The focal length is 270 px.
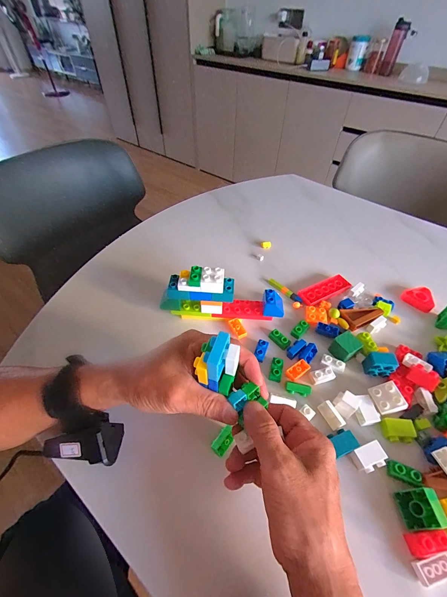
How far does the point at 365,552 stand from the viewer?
25.9 cm

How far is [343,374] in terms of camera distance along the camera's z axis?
1.222 feet

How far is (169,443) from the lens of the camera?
314 millimetres

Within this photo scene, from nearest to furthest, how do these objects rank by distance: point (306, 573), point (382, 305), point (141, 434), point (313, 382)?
point (306, 573) < point (141, 434) < point (313, 382) < point (382, 305)

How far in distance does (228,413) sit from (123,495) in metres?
0.158

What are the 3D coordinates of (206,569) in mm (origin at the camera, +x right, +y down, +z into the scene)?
(-16, 256, 255)

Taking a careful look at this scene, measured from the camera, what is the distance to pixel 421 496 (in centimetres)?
26.9

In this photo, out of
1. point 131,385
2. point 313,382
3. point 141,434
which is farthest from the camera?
point 313,382

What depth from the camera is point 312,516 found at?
18.8 centimetres

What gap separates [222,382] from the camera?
253 mm

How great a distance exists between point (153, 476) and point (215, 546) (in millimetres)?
91

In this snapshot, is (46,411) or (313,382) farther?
(313,382)

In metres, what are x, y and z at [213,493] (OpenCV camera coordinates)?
(-0.011, 0.211, 0.291)

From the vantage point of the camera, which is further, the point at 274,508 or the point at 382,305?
the point at 382,305

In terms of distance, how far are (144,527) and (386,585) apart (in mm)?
232

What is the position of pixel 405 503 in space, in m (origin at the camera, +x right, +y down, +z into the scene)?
(0.186, 0.210, 0.275)

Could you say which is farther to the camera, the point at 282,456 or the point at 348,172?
the point at 348,172

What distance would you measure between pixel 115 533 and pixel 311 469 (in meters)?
0.212

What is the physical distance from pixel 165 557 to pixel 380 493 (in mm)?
230

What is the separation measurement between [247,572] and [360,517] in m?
0.125

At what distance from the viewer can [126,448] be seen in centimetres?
30.5

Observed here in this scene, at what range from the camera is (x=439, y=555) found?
0.249 meters

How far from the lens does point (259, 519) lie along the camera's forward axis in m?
0.274
